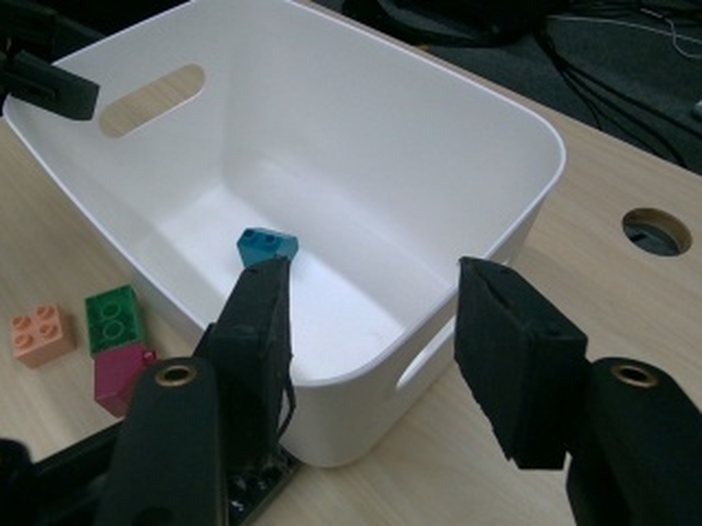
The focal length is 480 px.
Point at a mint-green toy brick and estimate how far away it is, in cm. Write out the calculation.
Pixel: (112, 310)
Edges: (89, 324), (138, 313)
Span in the image = sqrt((138 - 89)^2 + (324 - 313)^2) = 50 px
Real span: about 3.5 cm
Distance from the camera = focal length * real span / span in the image = 480 * 3.5 / 50 = 33.6 cm
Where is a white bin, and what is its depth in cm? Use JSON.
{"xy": [338, 145], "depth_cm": 35.6}
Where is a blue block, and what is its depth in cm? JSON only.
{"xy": [264, 244], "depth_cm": 33.1}
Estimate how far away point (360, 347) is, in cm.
31.6
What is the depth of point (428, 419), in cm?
29.0
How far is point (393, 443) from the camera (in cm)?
28.2
